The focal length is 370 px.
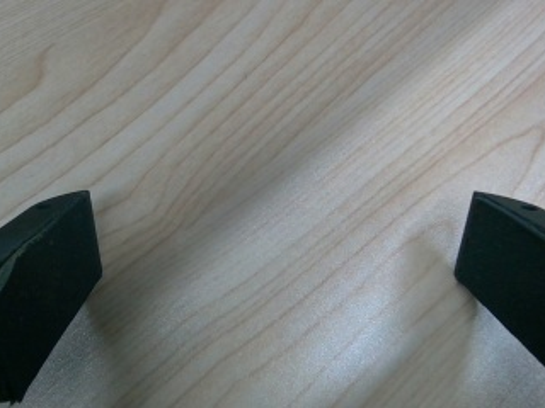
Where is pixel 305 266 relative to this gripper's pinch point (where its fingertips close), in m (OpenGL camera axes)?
(0.010, -0.014, -0.014)

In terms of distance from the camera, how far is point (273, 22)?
169mm

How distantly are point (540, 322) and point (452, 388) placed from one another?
49 millimetres

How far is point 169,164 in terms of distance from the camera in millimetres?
139

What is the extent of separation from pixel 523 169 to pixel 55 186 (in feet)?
0.59

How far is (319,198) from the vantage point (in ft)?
0.45

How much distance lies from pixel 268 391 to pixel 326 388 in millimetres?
18

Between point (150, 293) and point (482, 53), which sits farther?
point (482, 53)

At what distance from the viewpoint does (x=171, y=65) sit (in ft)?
0.52

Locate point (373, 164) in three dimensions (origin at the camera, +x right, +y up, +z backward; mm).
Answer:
(39, 15, -145)

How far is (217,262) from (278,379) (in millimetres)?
42

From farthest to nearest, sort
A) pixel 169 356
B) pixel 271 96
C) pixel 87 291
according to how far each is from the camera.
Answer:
pixel 271 96, pixel 169 356, pixel 87 291

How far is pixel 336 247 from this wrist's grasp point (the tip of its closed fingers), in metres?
0.03

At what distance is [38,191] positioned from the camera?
13.2 centimetres

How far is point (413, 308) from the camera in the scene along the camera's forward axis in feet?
0.41

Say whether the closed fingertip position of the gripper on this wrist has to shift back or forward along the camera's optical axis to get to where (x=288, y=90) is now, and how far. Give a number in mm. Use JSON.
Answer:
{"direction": "forward", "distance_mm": 42}

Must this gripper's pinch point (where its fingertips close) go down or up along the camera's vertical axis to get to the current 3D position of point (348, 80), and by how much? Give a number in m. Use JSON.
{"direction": "up", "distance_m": 0.060}

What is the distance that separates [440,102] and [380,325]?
3.77 inches

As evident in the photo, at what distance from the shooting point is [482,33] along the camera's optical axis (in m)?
0.17

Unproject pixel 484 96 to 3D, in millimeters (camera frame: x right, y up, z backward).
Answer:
(89, 46, -162)

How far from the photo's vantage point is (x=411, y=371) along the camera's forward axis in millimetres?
118

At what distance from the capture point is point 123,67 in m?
0.16

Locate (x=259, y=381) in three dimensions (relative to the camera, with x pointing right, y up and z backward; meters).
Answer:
(-0.004, -0.055, -0.113)

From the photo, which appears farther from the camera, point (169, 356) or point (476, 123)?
point (476, 123)

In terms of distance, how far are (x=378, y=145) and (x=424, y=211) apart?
3.1 centimetres

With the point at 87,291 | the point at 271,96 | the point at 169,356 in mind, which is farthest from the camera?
the point at 271,96

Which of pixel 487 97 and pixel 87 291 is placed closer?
pixel 87 291
